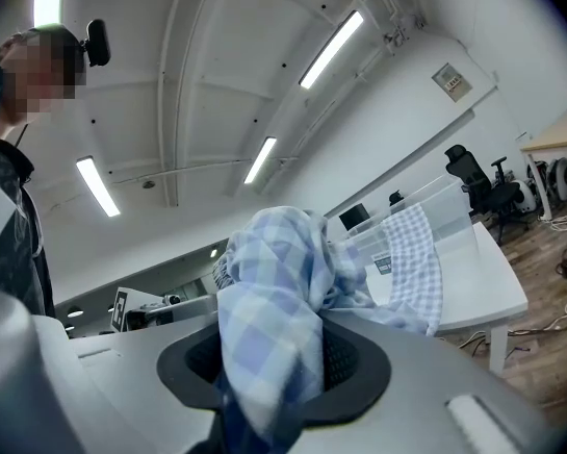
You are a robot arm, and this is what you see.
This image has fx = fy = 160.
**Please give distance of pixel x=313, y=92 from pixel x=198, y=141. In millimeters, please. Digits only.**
2285

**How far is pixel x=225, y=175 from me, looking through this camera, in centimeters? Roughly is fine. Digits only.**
363

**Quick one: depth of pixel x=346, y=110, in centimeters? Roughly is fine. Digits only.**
267

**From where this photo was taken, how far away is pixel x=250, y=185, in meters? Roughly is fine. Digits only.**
4.63

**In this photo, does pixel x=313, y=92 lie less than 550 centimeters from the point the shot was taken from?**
Yes.

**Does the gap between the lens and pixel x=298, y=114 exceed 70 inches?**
Yes.

